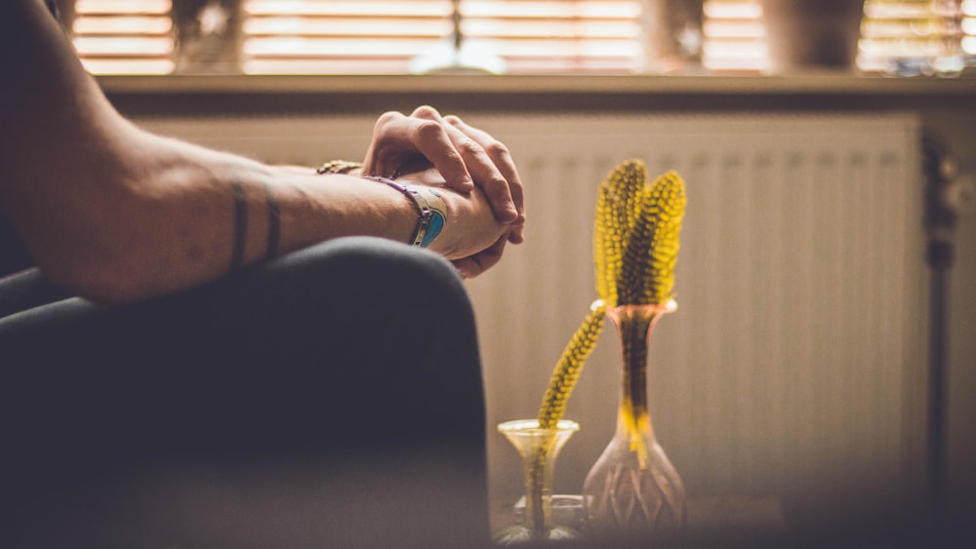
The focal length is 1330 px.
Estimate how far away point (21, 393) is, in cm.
84.1
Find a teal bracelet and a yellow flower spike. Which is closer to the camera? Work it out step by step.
Teal bracelet: at (425, 210), depth ~ 103.0 cm
Yellow flower spike: at (617, 224), depth ~ 115.1 cm
Comparison: 103.0 < 115.1
Closer: teal bracelet
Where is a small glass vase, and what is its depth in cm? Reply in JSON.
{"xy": [633, 449], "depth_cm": 110.9}
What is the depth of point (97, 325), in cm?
83.8
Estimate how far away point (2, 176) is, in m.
0.80
